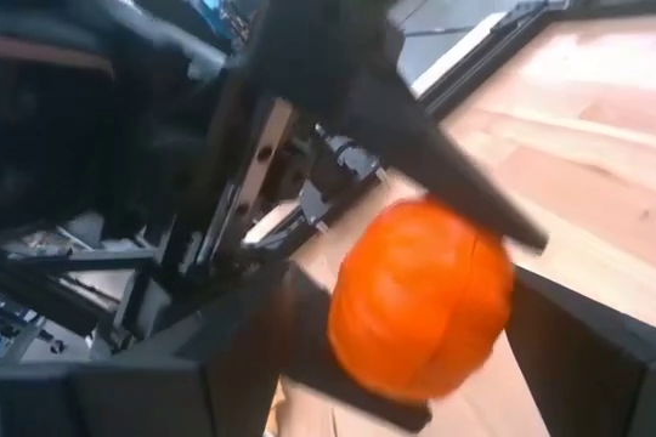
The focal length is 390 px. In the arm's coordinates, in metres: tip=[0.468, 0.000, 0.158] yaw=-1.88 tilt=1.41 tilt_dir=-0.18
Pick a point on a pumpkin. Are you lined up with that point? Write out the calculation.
Pumpkin: pixel (422, 298)
Going straight down, the gripper lands at: (403, 281)
Offset right in the picture ~ 0.008 m
Offset up in the picture ~ -0.014 m
Picture right, in the arm's axes = (cos(yaw), sin(yaw)) = (cos(-1.88), sin(-1.88)) = (-0.304, -0.953)
Picture up, in the arm's axes = (-sin(yaw), cos(yaw)) = (0.953, -0.304)
Move = offset right * picture right + offset up * picture up = 0.008 * (-0.304, -0.953) + (-0.014) * (0.953, -0.304) = (-0.016, -0.003) m
New position = tip + move = (0.468, 0.000) + (-0.016, -0.003) = (0.452, -0.003) m
Length of the move = sqrt((-0.016)**2 + (-0.003)**2) = 0.016 m
Lined up (within 0.02 m)? 0.016 < 0.02, so yes
